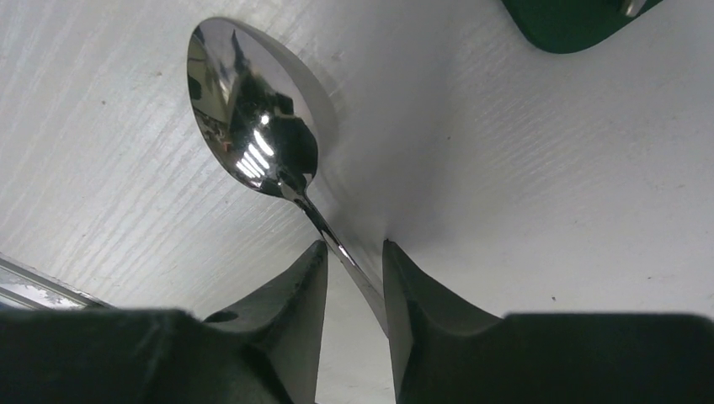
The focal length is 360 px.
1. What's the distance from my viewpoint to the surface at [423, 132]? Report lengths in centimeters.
Approx. 11.7 centimeters.
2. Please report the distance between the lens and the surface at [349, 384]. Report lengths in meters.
Approx. 0.242 meters.
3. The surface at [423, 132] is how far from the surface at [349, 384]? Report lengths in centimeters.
Approx. 19.2 centimeters.
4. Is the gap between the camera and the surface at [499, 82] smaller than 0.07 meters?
No.
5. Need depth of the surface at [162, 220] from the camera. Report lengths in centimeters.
Approx. 15.2 centimeters.
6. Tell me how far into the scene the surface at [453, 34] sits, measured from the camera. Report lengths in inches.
Approx. 3.8 inches.
